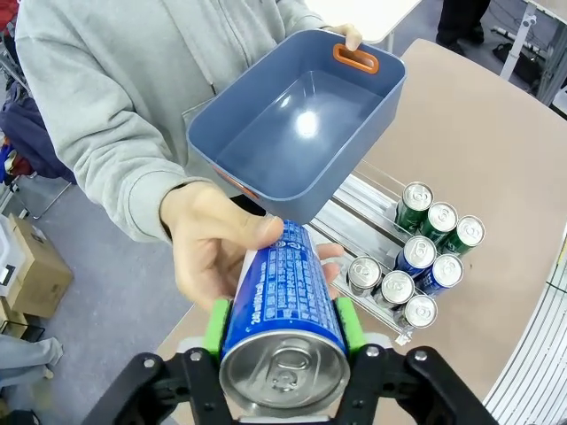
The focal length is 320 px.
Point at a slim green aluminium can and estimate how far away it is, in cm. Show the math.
Pixel: (416, 199)
Endpoints: (400, 199), (426, 212)
Size in the image = √((426 − 400)² + (212 − 199)²) = 29 px
Real size ≈ 4.7 cm
Depth = focal length × real size ÷ size in the image = 320 × 4.7 ÷ 29 = 51.9 cm
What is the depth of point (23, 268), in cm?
137.2
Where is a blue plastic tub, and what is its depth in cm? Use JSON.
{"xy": [286, 133], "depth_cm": 47.5}
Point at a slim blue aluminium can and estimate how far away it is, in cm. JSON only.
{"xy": [284, 365], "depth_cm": 10.4}
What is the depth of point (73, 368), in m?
1.48
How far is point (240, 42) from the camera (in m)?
0.45
